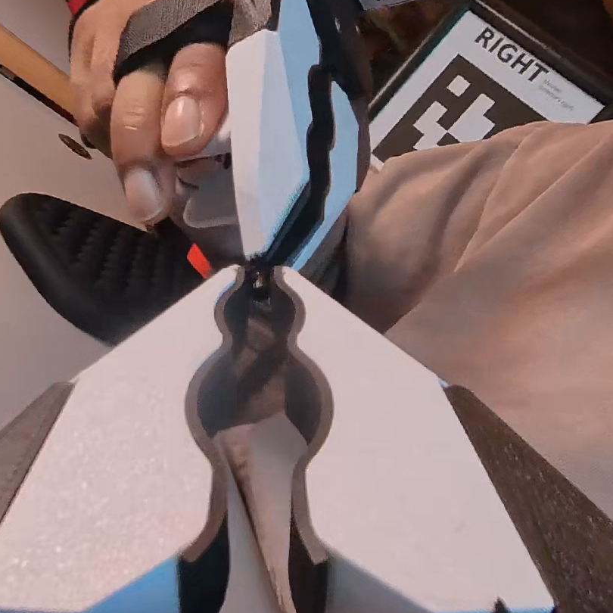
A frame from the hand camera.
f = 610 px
nearest pick (the spot at pixel (606,496), the spot at pixel (597,216)): the spot at pixel (606,496)
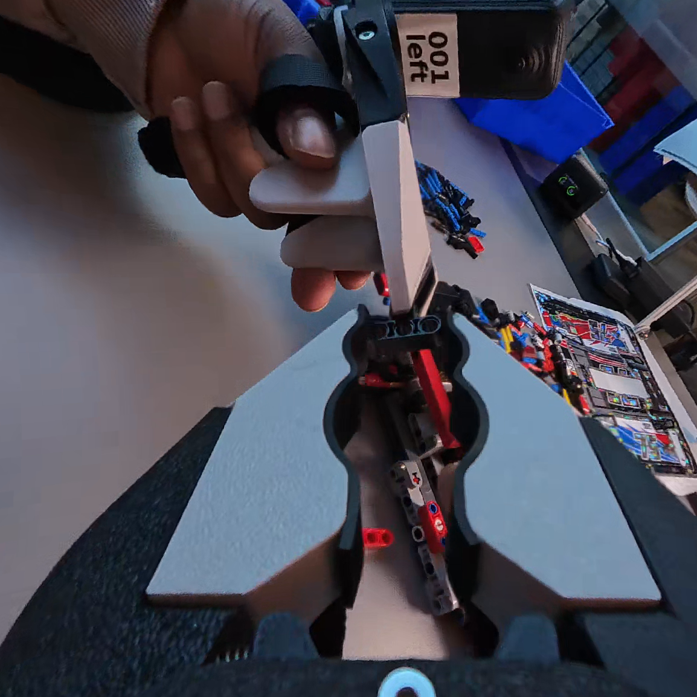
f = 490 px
nearest pick (the spot at pixel (339,203), the spot at pixel (648,575)): the spot at pixel (648,575)
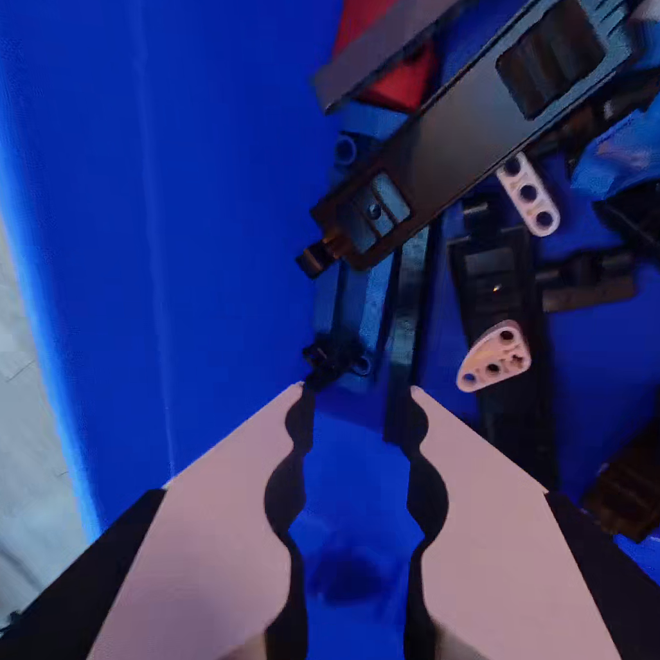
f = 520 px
nearest pick (the spot at pixel (11,582), the spot at pixel (9,18)): the spot at pixel (9,18)
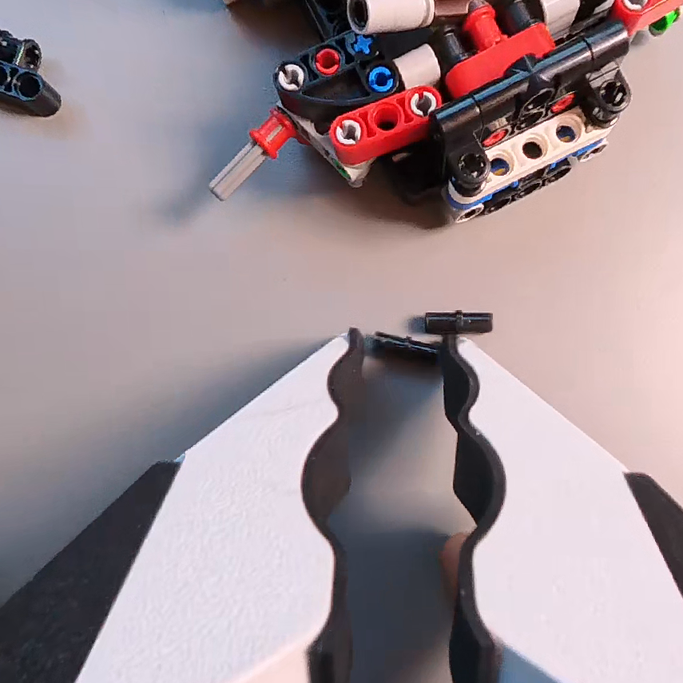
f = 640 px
nearest pick (the spot at pixel (390,133), the spot at pixel (332,446)): the spot at pixel (332,446)
